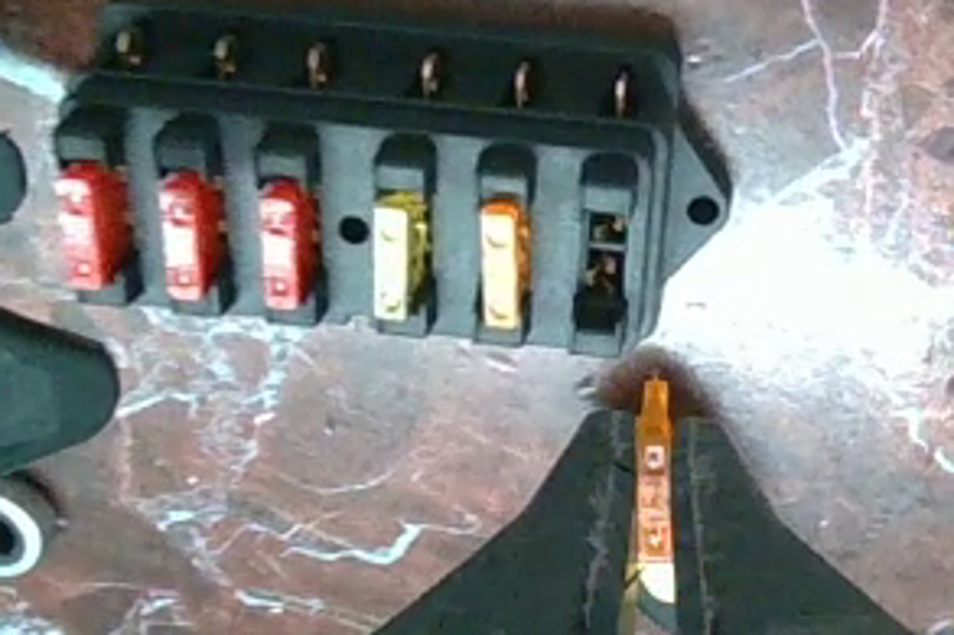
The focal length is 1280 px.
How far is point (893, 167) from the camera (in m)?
0.213
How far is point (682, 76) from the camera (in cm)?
20.7
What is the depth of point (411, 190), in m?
0.186
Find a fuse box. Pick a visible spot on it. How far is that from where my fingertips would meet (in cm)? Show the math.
Where the fingertips would meet: at (621, 442), depth: about 14.9 cm
Fuse box: at (323, 164), depth: about 18.9 cm
Forward = object depth - fingertip depth = 18.9 - 14.9 = 4.0 cm
Right of the fingertips: about -4.6 cm
Down from the fingertips: about -3.6 cm
Straight-line distance = sqrt(forward^2 + right^2 + down^2) = sqrt(4.0^2 + (-4.6)^2 + (-3.6)^2) = 7.1 cm
